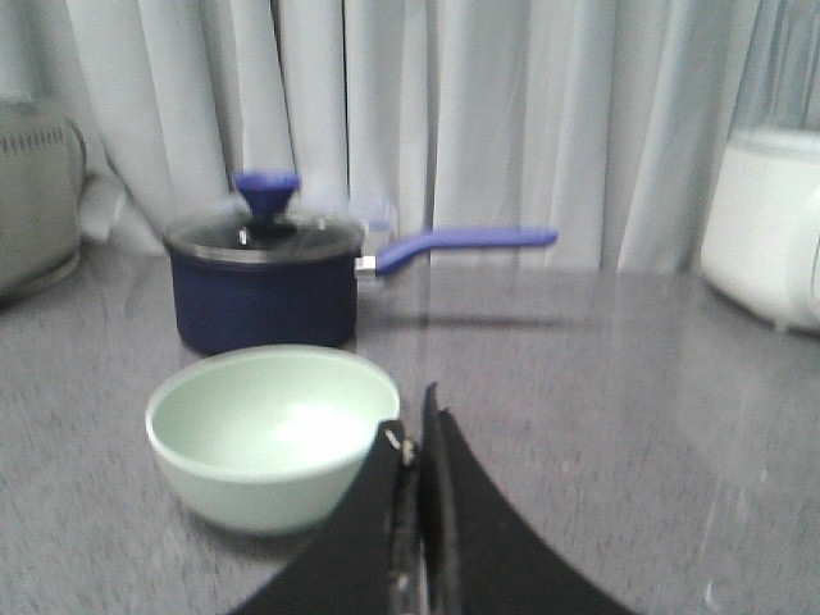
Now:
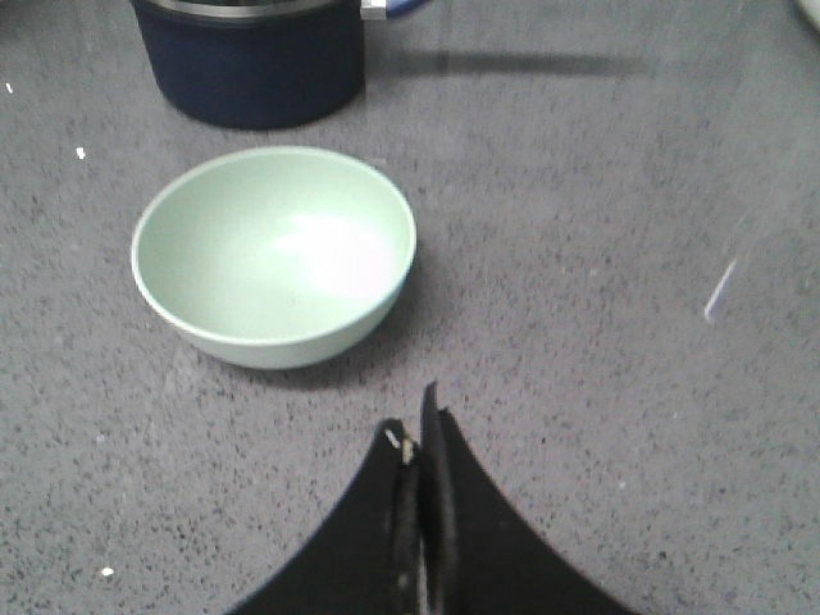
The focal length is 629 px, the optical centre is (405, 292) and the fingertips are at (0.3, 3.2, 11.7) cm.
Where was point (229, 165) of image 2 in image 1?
[239, 364]
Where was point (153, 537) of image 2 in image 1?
out of view
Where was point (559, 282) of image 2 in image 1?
[534, 473]
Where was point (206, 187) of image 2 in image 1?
[216, 381]
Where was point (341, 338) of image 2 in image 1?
[328, 487]
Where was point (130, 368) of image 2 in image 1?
[119, 546]
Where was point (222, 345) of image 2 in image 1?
[220, 485]
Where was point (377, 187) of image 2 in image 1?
[368, 381]
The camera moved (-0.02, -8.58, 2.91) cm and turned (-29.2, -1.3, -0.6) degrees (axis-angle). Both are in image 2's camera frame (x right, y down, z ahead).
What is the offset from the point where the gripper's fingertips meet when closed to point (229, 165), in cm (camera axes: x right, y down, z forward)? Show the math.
Match in image 1: (239, 364)
Lens distortion: small
Corrected for the turn = (239, 364) rotated by (29.2, 1.3, 0.6) degrees = (243, 28)
Shift in y = 28 − 165 = -137 px
Pixels from centre = 28 − 292 = -264 px
Depth = (focal length × move down − pixels from centre × move ahead) / shift = (629 × (-8.58) − (-264) × 2.91) / (-137) = (-5396.82 − (-768.24)) / (-137) = -4628.58 / (-137) = 33.8 cm
Right of the camera = (x − centre x) × depth / focal length = (229 − 405) × 33.8 / 629 = -9.5 cm
Down from the camera = (y − centre y) × depth / focal length = (165 − 292) × 33.8 / 629 = -6.8 cm
Offset = (right, down, depth) − fingertips = (-9.5, -6.8, 33.8) − (0.3, 3.2, 11.7) = (-9.8, -10.0, 22.1) cm
Would closing now pinch that exact spot? no
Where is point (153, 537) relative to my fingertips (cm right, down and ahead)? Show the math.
Match in image 1: out of view, so can't triangulate
Depth by eye ≈ 26.6 cm
Right of the camera ≈ -10.6 cm
Down from the camera ≈ 10.2 cm
Offset = (right, down, depth) − fingertips = (-10.6, 10.2, 26.6) − (0.3, 3.2, 11.7) = (-10.9, 7.0, 14.9) cm
Would closing now pinch that exact spot? no
